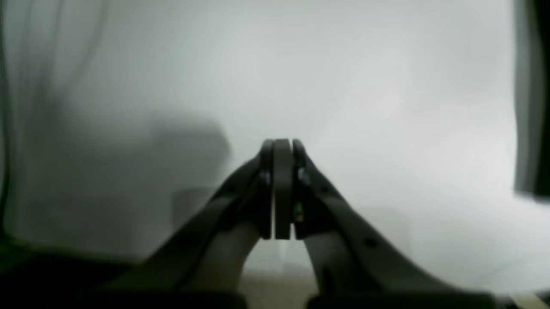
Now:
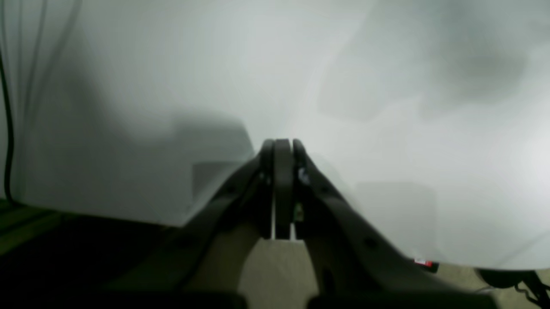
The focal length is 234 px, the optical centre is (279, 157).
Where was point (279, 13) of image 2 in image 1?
[274, 72]
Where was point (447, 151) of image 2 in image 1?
[418, 188]
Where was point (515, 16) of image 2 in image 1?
[461, 81]
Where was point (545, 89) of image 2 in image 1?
[490, 137]
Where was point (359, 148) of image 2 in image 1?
[344, 185]
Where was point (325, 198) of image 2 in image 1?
on the gripper
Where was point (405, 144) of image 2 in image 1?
[383, 182]
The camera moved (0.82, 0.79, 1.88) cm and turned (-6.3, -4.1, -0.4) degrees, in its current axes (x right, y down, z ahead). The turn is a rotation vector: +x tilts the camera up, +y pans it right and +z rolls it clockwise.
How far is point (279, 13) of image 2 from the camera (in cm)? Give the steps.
Match in image 1: (274, 72)
Lens distortion: small
Without the rotation = (274, 72) rotated by (6.3, 4.1, 0.4) degrees = (292, 41)
Parallax in y = 41 − 13 = 28 px
Pixels from centre = 41 − 157 = -116 px
Depth = (focal length × move down − pixels from centre × move ahead) / parallax = (234 × 0.79 − (-116) × 1.88) / 28 = (184.86 − (-218.08)) / 28 = 402.94 / 28 = 14.4 cm
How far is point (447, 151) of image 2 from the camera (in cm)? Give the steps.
Match in image 1: (418, 188)
Lens distortion: small
Without the rotation = (418, 188) rotated by (6.3, 4.1, 0.4) degrees = (440, 164)
Parallax in y = 164 − 151 = 13 px
Pixels from centre = 164 − 157 = 7 px
Depth = (focal length × move down − pixels from centre × move ahead) / parallax = (234 × 0.79 − 7 × 1.88) / 13 = (184.86 − 13.16) / 13 = 171.7 / 13 = 13.2 cm
